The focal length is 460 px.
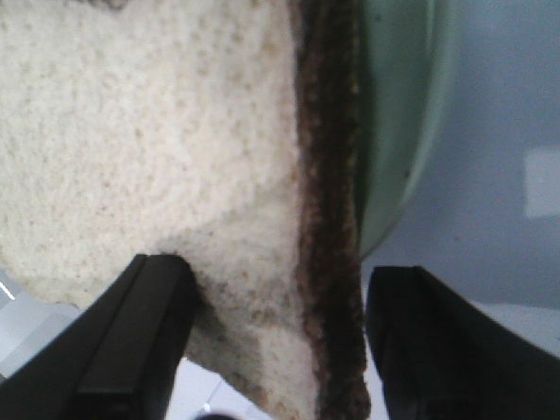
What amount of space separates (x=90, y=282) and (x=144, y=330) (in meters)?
0.079

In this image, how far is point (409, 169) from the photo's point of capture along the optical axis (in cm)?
9.8

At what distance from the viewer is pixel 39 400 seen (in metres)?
0.071

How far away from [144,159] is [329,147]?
0.050 m

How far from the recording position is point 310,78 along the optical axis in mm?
74

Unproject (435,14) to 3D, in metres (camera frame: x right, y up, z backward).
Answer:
(0.027, 0.034, -0.080)

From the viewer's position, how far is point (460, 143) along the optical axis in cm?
9.6

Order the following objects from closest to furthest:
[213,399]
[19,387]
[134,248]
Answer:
[19,387] < [134,248] < [213,399]

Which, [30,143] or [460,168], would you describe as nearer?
[460,168]

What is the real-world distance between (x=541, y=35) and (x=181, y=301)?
0.279 ft

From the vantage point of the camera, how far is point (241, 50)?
0.079m

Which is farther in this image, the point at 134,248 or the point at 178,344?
the point at 134,248

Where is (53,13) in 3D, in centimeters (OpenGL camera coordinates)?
(-5.2, 4.5, -10.5)

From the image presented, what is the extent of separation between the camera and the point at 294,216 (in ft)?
0.281

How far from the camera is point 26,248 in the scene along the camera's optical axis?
175 millimetres

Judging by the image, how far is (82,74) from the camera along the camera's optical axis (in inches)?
4.30

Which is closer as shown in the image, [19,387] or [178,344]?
[19,387]

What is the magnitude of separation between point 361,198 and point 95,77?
6.7cm

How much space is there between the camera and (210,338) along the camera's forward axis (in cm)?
12.2

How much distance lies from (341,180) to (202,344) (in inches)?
2.68

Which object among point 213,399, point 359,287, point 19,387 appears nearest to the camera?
point 19,387

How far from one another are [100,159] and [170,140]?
0.099 feet

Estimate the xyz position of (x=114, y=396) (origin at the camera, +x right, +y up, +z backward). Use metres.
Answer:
(-0.026, -0.029, -0.074)
